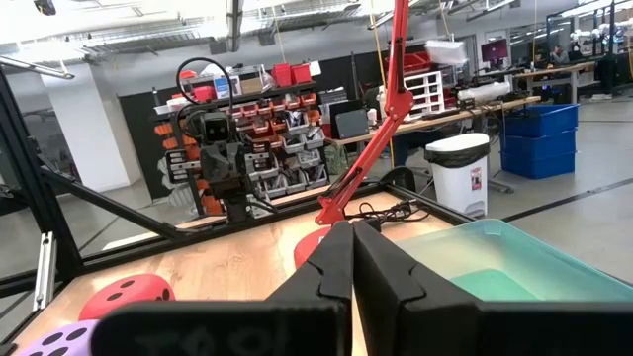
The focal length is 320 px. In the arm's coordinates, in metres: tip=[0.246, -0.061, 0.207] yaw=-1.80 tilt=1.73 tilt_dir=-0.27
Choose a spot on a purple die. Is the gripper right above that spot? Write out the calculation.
Purple die: at (66, 341)
Going straight down, the gripper lands: below the image
Error right in the image ≈ -0.292 m
Error up in the image ≈ 0.175 m
Image right, in the arm's axes = (cos(yaw), sin(yaw)) = (cos(-1.80), sin(-1.80)) = (-0.227, -0.974)
Image up, in the arm's axes = (-sin(yaw), cos(yaw)) = (0.974, -0.227)
Move = error right × image right + error up × image up = -0.292 × (-0.227, -0.974) + 0.175 × (0.974, -0.227) = (0.237, 0.245) m
Goal = tip + move = (0.246, -0.061) + (0.237, 0.245) = (0.483, 0.184) m
Distance to move = √(0.237² + 0.245²) = 0.341 m
Lined up (within 0.02 m)? 0.341 ≥ 0.02, so no
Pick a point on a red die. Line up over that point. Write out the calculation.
Red die: at (141, 287)
Going straight down, the gripper lands: below the image
Error right in the image ≈ -0.267 m
Error up in the image ≈ 0.268 m
Image right, in the arm's axes = (cos(yaw), sin(yaw)) = (cos(-1.80), sin(-1.80)) = (-0.227, -0.974)
Image up, in the arm's axes = (-sin(yaw), cos(yaw)) = (0.974, -0.227)
Move = error right × image right + error up × image up = -0.267 × (-0.227, -0.974) + 0.268 × (0.974, -0.227) = (0.322, 0.199) m
Goal = tip + move = (0.246, -0.061) + (0.322, 0.199) = (0.568, 0.138) m
Distance to move = √(0.322² + 0.199²) = 0.379 m
Lined up before moving (within 0.02 m)? 0.379 ≥ 0.02, so no
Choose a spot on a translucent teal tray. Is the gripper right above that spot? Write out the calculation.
Translucent teal tray: at (508, 268)
Going straight down, the gripper lands: below the image
Error right in the image ≈ 0.195 m
Error up in the image ≈ 0.269 m
Image right, in the arm's axes = (cos(yaw), sin(yaw)) = (cos(-1.80), sin(-1.80)) = (-0.227, -0.974)
Image up, in the arm's axes = (-sin(yaw), cos(yaw)) = (0.974, -0.227)
Move = error right × image right + error up × image up = 0.195 × (-0.227, -0.974) + 0.269 × (0.974, -0.227) = (0.218, -0.251) m
Goal = tip + move = (0.246, -0.061) + (0.218, -0.251) = (0.464, -0.312) m
Distance to move = √(0.218² + (-0.251)²) = 0.332 m
Lined up (within 0.02 m)? 0.332 ≥ 0.02, so no
